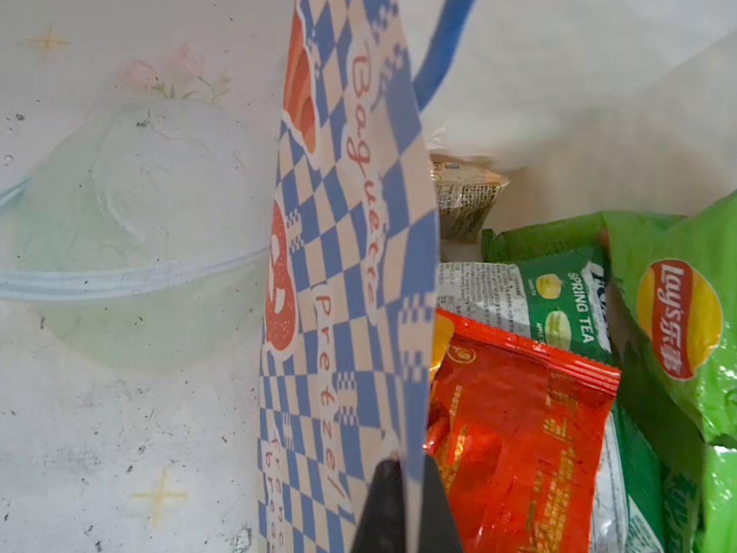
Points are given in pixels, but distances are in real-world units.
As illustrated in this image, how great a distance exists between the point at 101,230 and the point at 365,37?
342 millimetres

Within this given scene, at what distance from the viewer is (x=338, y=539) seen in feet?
0.399

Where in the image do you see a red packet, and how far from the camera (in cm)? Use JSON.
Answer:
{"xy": [527, 470], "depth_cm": 18.4}

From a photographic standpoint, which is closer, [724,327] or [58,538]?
[724,327]

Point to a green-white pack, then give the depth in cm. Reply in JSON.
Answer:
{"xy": [550, 304], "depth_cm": 20.8}

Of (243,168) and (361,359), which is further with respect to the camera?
(243,168)

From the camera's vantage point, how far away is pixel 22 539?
33.0 cm

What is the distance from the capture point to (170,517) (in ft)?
1.131

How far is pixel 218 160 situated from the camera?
1.273 feet

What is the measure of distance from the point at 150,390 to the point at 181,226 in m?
0.109

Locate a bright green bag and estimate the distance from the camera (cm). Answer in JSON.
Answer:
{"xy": [700, 335], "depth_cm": 15.9}

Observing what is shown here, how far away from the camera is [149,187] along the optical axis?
1.234 ft

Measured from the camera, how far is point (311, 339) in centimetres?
13.3

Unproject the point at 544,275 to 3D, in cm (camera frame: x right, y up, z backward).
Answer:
(7.9, 0.1, -21.4)

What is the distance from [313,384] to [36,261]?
30.9cm

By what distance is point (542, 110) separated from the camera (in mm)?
230

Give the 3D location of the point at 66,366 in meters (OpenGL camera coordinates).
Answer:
(-0.197, -0.053, -0.349)

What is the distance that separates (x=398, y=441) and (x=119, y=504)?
1.038 ft

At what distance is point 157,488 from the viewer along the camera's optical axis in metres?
0.346
